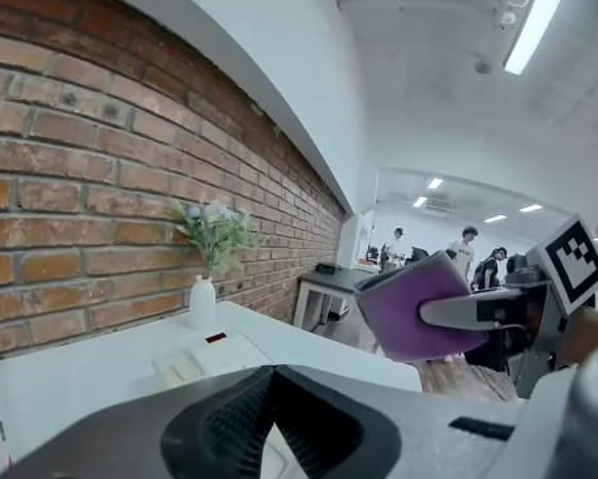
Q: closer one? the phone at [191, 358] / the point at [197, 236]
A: The phone at [191, 358]
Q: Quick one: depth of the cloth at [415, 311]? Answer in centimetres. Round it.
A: 20 centimetres
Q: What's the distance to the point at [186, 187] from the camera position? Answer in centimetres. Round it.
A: 45 centimetres
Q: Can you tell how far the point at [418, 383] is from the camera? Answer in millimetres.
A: 334 millimetres
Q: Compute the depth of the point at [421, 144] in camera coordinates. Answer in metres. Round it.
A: 2.30 metres
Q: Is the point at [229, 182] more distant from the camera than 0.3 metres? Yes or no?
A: Yes
